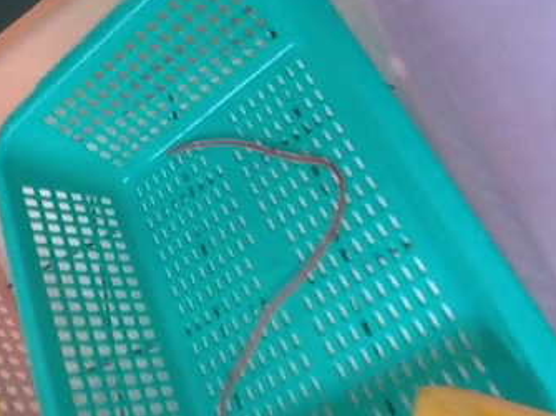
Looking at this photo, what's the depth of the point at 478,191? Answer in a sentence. Relative to the camera, the point at 478,191 sits at a depth of 32.7 centimetres.
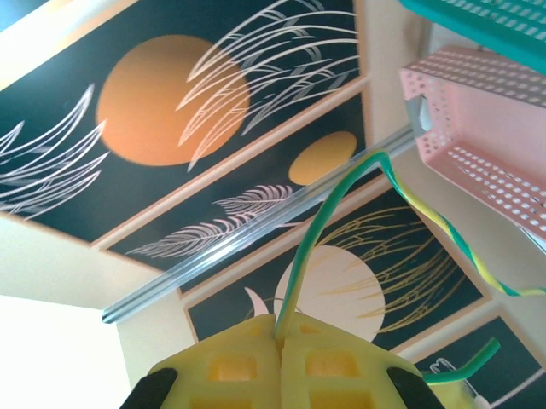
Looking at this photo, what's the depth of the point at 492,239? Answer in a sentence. Relative to the camera, the point at 492,239 sits at a depth of 70.3 centimetres.
